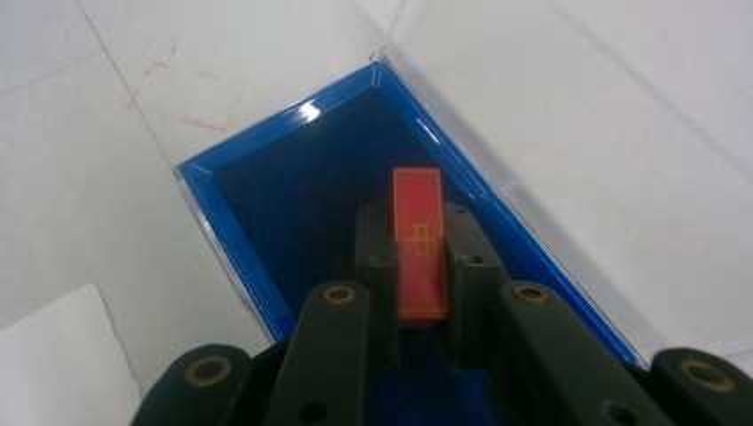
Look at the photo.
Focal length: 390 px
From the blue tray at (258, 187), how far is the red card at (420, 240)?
6.3cm.

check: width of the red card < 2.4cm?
Yes.

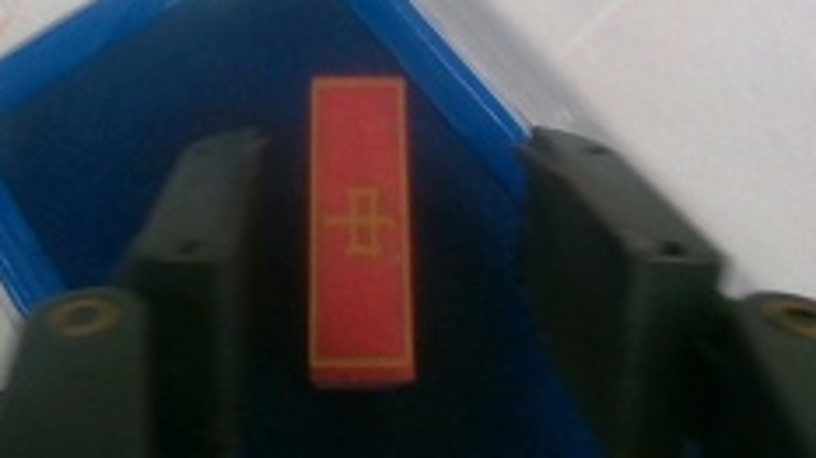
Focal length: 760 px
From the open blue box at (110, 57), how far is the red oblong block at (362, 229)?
6.5cm.

